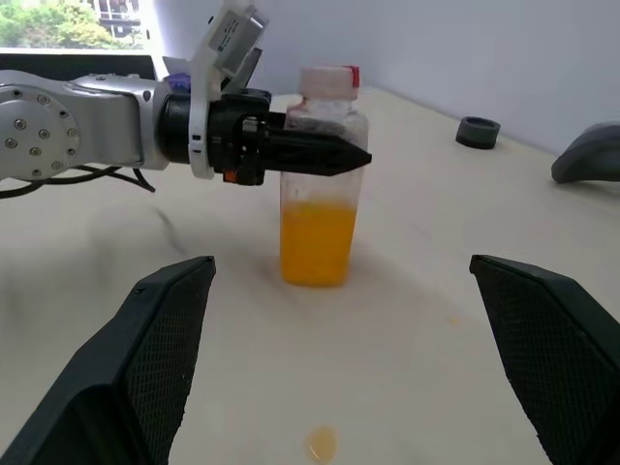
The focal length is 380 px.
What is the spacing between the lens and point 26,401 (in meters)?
0.220

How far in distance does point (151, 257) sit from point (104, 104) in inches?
5.59

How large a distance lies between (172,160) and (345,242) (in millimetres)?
139

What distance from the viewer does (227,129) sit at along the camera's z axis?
243mm

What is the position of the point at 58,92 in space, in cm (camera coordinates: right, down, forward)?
(-14.7, -8.3, 22.2)

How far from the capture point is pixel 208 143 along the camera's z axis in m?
0.247

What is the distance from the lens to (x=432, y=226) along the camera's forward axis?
0.404 m

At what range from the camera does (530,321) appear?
3.10 inches

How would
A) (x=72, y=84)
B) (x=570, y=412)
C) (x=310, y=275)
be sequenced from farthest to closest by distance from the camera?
(x=310, y=275) → (x=72, y=84) → (x=570, y=412)

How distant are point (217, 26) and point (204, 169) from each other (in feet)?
0.284

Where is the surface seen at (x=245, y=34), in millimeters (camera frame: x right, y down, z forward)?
(-36, -116, 220)

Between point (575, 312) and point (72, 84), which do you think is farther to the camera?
point (72, 84)

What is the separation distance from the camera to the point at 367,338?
0.273m

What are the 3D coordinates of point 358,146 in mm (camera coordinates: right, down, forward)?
(33, -57, 250)

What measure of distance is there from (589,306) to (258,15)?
8.69 inches

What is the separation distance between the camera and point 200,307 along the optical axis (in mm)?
90

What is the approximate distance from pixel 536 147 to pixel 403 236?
0.410m

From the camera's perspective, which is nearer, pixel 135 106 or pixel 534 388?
pixel 534 388

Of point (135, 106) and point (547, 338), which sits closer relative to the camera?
point (547, 338)

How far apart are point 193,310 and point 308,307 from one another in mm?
214

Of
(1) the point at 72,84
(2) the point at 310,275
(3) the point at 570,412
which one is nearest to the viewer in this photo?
(3) the point at 570,412

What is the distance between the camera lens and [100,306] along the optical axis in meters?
0.282

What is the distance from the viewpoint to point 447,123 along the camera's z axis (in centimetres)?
70.2
